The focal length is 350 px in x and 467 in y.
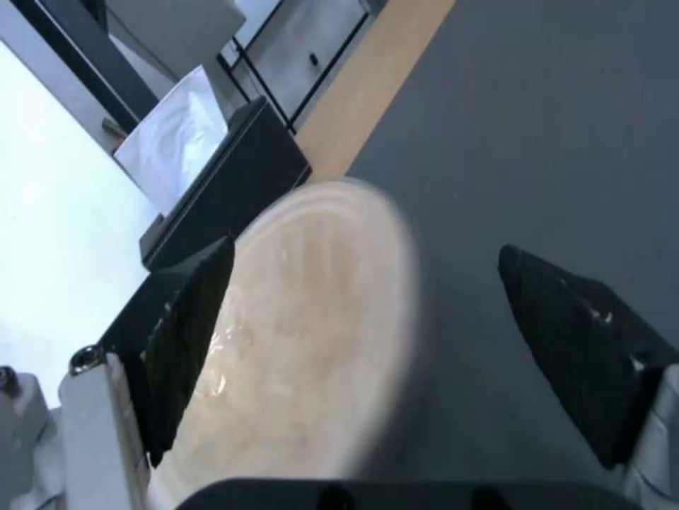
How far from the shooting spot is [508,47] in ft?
0.966

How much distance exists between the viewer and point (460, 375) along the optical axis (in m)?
0.174

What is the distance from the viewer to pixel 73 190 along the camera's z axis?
0.461m

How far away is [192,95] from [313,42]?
2.655 meters

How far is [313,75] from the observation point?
2847 mm

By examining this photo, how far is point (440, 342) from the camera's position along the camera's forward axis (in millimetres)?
191

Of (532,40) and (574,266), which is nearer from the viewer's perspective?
(574,266)

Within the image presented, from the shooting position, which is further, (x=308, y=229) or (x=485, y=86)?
(x=485, y=86)

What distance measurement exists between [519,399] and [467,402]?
0.023 m

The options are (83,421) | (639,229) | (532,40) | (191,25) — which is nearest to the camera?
(83,421)

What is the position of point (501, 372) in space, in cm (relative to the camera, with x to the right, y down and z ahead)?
(7.6, 4.1, 16.2)

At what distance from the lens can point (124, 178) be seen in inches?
19.23

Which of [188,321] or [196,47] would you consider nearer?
[188,321]

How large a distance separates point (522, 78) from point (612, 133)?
90mm

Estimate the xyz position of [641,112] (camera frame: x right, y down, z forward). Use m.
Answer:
(0.162, -0.058, 0.184)

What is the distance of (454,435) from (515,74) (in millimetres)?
220

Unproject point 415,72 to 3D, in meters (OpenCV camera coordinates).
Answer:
(0.086, -0.158, 0.392)

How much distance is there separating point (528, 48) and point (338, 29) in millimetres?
2915

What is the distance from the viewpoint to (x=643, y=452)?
0.072 m

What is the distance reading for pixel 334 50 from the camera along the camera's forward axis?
2886 millimetres

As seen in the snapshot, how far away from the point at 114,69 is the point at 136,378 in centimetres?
64.6

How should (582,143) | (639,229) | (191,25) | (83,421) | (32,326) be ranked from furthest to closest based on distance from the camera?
(191,25) → (32,326) → (582,143) → (639,229) → (83,421)

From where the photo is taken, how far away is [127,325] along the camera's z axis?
3.21 inches
